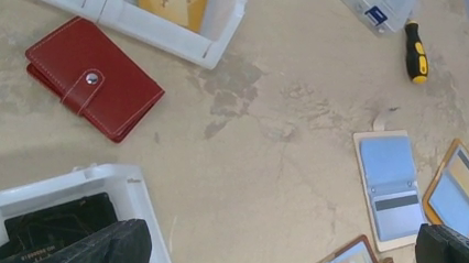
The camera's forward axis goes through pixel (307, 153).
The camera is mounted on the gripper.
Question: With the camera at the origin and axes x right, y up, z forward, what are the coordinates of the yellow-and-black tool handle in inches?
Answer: (6.6, 5.5, 28.2)

